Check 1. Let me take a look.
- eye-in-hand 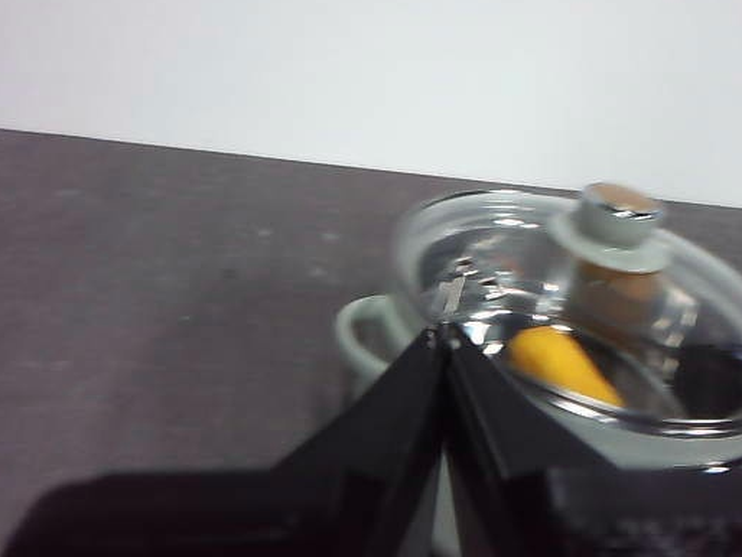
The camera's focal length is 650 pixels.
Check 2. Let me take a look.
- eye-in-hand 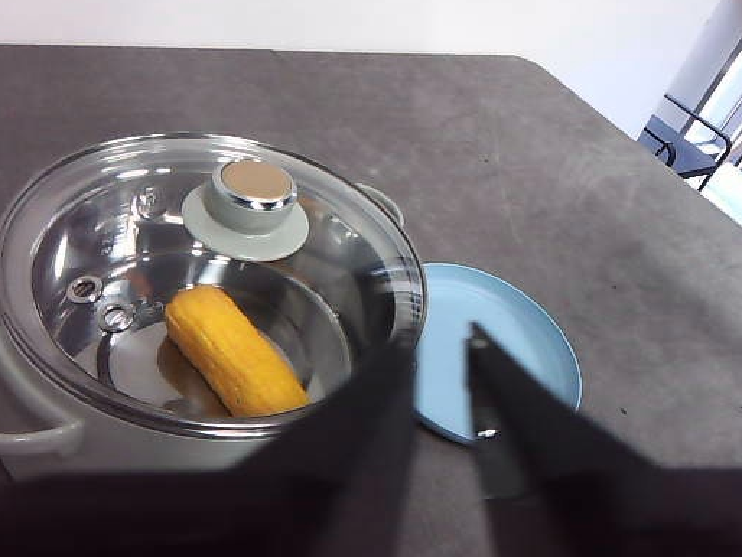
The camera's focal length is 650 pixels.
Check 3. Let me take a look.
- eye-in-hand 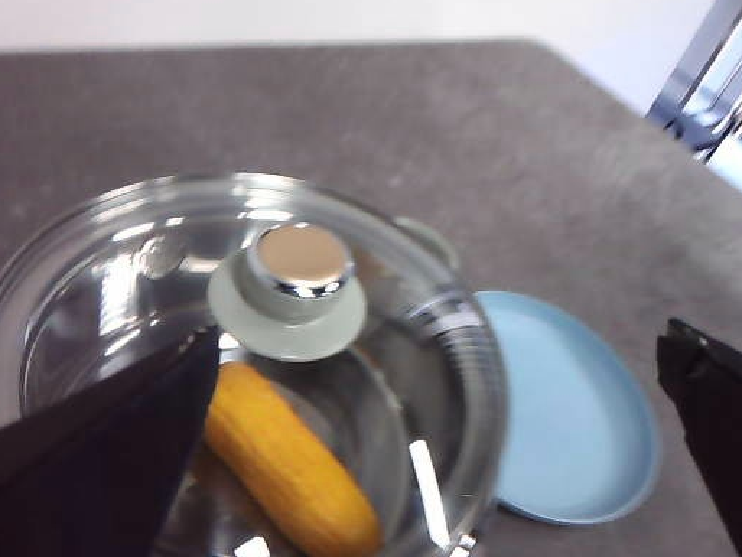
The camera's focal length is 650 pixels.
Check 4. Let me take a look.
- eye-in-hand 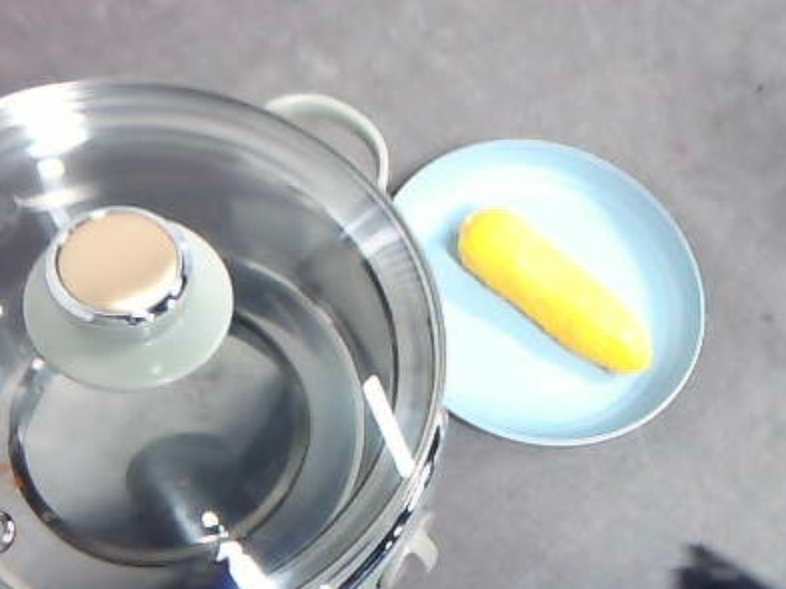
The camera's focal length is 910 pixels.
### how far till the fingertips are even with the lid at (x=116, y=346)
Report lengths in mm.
187

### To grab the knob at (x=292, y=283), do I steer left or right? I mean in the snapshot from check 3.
left

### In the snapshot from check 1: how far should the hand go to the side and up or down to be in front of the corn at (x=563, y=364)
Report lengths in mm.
74 to the right and 156 down

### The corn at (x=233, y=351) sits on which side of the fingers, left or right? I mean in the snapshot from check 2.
left

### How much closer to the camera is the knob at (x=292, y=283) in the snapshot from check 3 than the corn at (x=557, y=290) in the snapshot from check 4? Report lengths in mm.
237

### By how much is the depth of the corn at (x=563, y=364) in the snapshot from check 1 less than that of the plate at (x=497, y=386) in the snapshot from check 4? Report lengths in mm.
118

